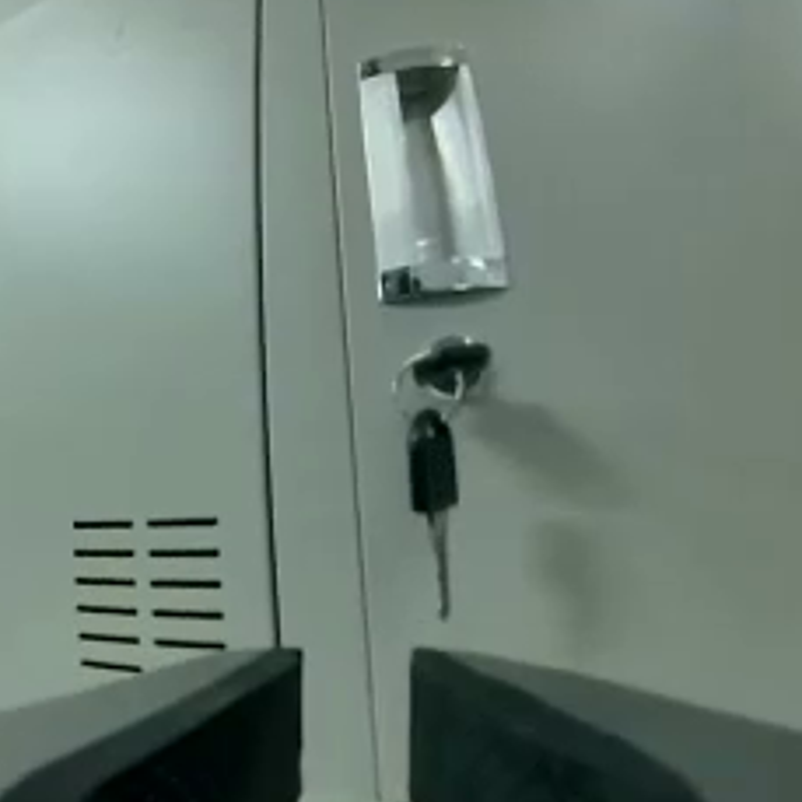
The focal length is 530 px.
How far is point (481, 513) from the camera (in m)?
0.160
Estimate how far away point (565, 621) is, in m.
0.149
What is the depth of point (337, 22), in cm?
20.8
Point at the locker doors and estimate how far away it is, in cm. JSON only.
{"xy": [705, 383], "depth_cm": 15.1}
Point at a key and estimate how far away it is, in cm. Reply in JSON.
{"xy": [432, 460], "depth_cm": 15.5}
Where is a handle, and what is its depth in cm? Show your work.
Pixel: (425, 173)
Endpoints: (368, 181), (489, 166)
Size in the image = √((489 - 368)² + (181 - 166)²) = 122 px
Actual size ≈ 4.5 cm
Depth = focal length · actual size / size in the image = 530 · 4.5 / 122 = 19.5 cm
